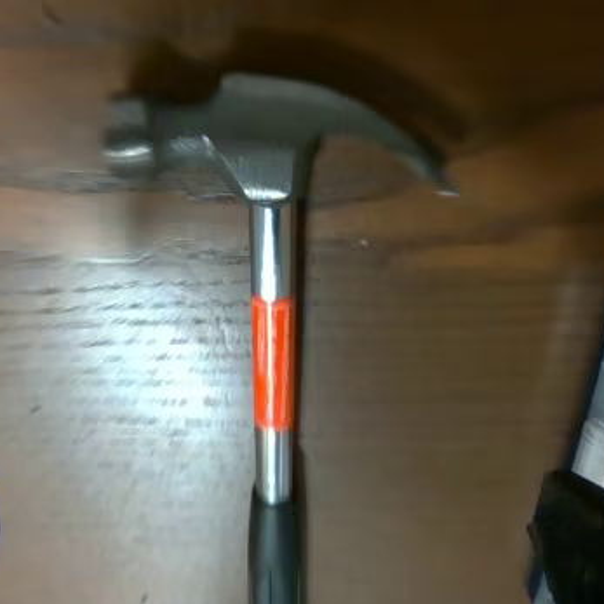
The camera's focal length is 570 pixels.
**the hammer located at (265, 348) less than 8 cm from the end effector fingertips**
yes

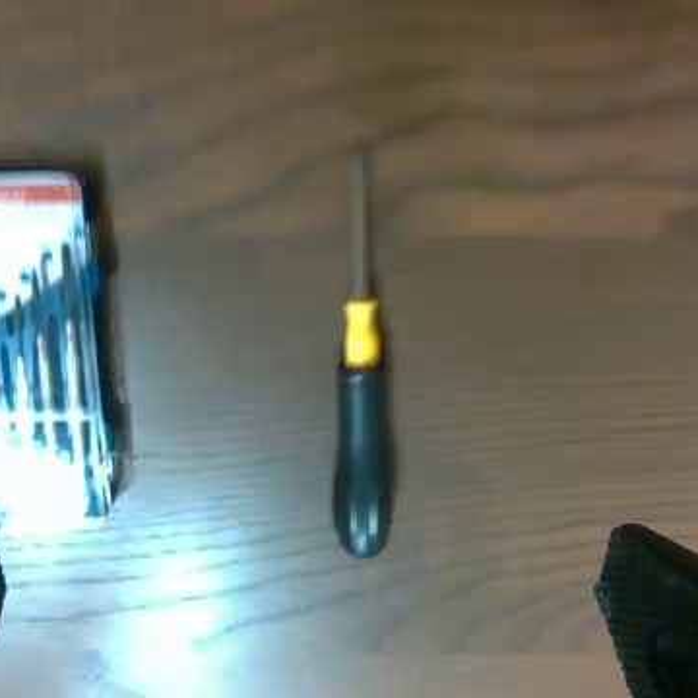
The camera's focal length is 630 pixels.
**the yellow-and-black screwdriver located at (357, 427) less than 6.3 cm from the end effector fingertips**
no

